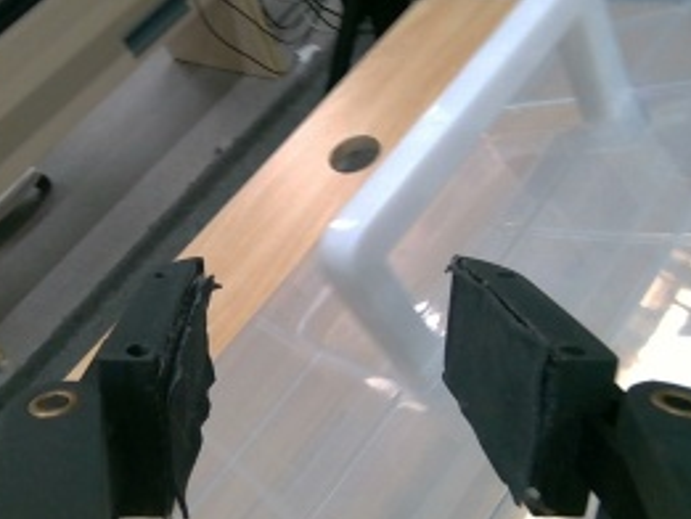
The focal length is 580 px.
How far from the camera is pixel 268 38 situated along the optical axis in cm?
169.1

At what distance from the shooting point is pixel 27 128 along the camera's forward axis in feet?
4.153

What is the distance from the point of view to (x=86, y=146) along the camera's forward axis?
1.897m

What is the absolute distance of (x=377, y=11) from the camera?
1.516m

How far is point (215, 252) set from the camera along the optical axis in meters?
0.521

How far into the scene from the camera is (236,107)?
175.8 centimetres

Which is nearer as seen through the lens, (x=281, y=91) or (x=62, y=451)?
(x=62, y=451)

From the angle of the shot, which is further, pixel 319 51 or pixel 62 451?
pixel 319 51

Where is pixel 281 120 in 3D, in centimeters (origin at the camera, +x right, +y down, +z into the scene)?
(-18.6, -39.8, 164.5)

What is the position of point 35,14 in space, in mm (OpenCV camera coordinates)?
(-688, -547, 1201)

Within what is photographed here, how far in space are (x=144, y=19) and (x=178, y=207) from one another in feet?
1.602

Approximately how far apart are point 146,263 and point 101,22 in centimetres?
60.0

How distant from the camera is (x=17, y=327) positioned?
1453 millimetres

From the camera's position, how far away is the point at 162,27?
145.3cm

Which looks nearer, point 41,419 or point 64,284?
point 41,419

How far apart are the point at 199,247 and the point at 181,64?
1.718 metres

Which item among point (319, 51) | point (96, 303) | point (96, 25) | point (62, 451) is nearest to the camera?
point (62, 451)

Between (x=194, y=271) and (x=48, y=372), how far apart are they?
4.700 ft

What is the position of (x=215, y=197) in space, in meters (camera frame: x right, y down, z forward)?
(-0.354, -0.169, 1.532)

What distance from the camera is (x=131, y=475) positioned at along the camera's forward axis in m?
0.072

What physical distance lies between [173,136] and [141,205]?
29.1cm

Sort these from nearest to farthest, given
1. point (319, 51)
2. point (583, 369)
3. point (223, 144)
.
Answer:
1. point (583, 369)
2. point (223, 144)
3. point (319, 51)

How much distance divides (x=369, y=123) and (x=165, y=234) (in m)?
1.067
